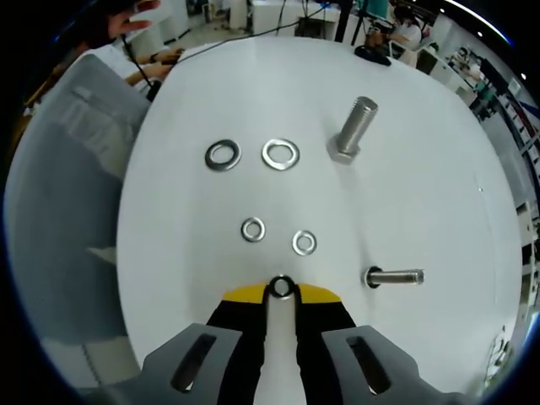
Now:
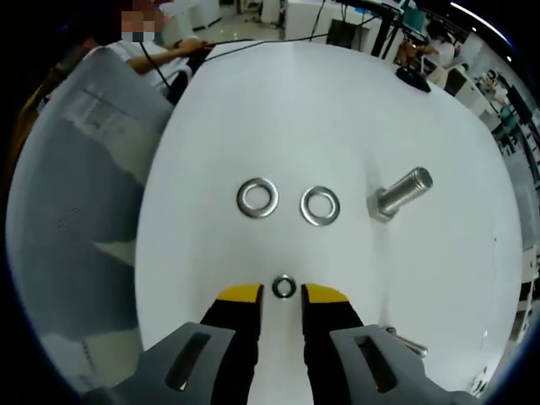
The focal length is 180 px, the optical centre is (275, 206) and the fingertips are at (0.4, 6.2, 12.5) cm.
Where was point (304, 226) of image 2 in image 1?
[267, 172]
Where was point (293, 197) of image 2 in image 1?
[254, 150]
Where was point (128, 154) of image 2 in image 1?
[111, 156]
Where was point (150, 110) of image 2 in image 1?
[131, 107]
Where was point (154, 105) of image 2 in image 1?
[134, 101]
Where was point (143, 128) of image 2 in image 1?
[124, 127]
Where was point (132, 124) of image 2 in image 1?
[115, 124]
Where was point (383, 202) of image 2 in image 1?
[341, 143]
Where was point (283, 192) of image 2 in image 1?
[245, 147]
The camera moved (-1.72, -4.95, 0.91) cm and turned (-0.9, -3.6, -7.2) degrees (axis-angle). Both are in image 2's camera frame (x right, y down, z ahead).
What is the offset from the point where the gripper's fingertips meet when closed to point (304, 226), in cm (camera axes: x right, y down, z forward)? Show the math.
Same point in image 1: (267, 172)
Lens distortion: small
Corrected for the turn = (267, 172) rotated by (0.9, 3.6, 7.2) degrees = (283, 169)
Parallax in y = 169 − 226 = -57 px
Pixels from centre = 169 − 206 = -37 px
Depth = (focal length × move down − pixels from centre × move ahead) / parallax = (180 × (-4.95) − (-37) × 0.91) / (-57) = (-891 − (-33.67)) / (-57) = -857.33 / (-57) = 15.0 cm
Right of the camera = (x − centre x) × depth / focal length = (304 − 275) × 15.0 / 180 = 2.4 cm
Down from the camera = (y − centre y) × depth / focal length = (226 − 206) × 15.0 / 180 = 1.7 cm
From the fingertips = (right, down, depth) − fingertips = (2.4, 1.7, 15.0) − (0.4, 6.2, 12.5) = (2.0, -4.5, 2.5) cm
Would closing now pinch that exact spot? no
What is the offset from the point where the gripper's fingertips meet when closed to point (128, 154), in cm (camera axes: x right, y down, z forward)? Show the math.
Same point in image 1: (111, 156)
Lens distortion: too large to triangulate
Depth by eye ≈ 15.1 cm
Right of the camera ≈ -17.3 cm
Down from the camera ≈ -6.0 cm
From the fingertips = (right, down, depth) − fingertips = (-17.3, -6.0, 15.1) − (0.4, 6.2, 12.5) = (-17.7, -12.2, 2.6) cm
Would closing now pinch that exact spot? no
